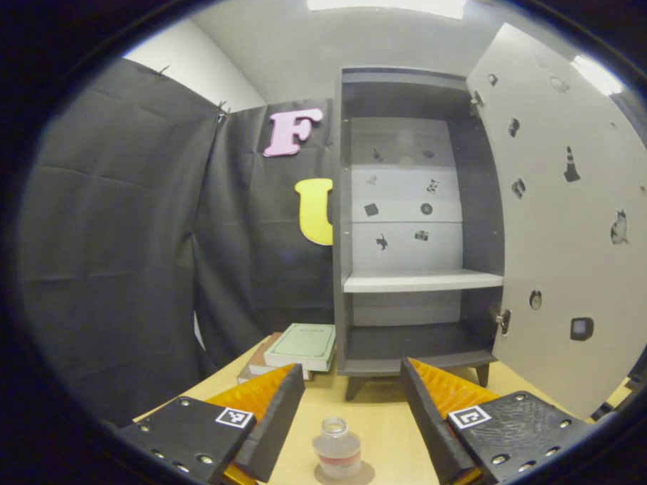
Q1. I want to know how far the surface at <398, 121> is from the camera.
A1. About 75.6 cm.

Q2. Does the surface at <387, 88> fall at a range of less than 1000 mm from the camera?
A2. Yes.

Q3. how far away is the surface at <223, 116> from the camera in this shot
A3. About 120.7 cm.

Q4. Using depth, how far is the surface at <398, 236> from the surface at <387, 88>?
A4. About 56.0 cm.

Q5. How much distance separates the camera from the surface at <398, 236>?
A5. About 73.5 cm.

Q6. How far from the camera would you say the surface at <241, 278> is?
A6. About 106.0 cm.

